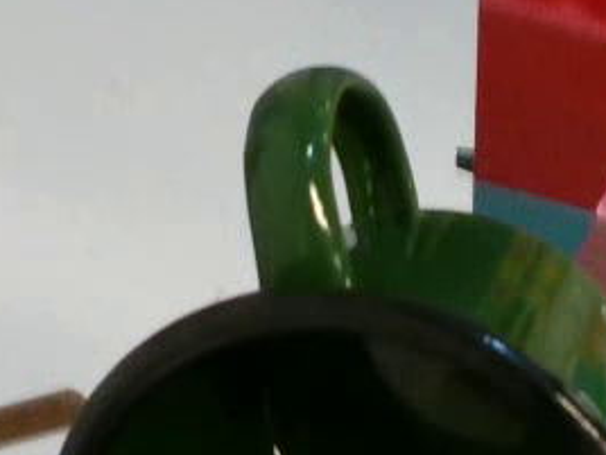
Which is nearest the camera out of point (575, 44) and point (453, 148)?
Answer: point (453, 148)
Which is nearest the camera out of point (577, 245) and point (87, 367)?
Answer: point (87, 367)
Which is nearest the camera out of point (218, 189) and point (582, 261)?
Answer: point (218, 189)
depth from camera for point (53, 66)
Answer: about 0.632 metres
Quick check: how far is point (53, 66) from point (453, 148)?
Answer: about 0.186 metres
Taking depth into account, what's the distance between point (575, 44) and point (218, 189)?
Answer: about 0.368 metres
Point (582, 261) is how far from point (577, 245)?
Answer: about 0.023 metres
